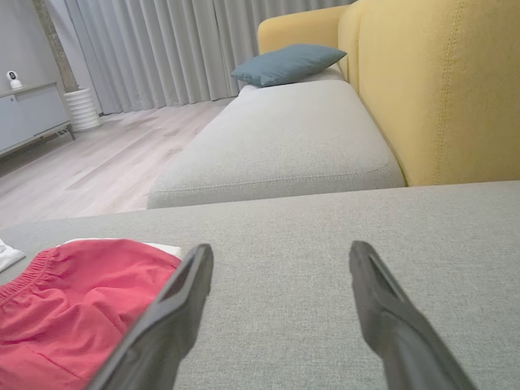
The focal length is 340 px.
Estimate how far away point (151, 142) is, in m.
2.485
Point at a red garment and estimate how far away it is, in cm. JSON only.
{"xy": [42, 329], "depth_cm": 25.7}
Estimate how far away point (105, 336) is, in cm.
25.4
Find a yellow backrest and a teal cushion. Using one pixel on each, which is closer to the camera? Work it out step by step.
Yellow backrest: pixel (488, 65), depth ≈ 48.8 cm
Teal cushion: pixel (280, 67), depth ≈ 163.7 cm
Compare the depths: 48.8 < 163.7
Closer to the camera: yellow backrest
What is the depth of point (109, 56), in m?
3.656
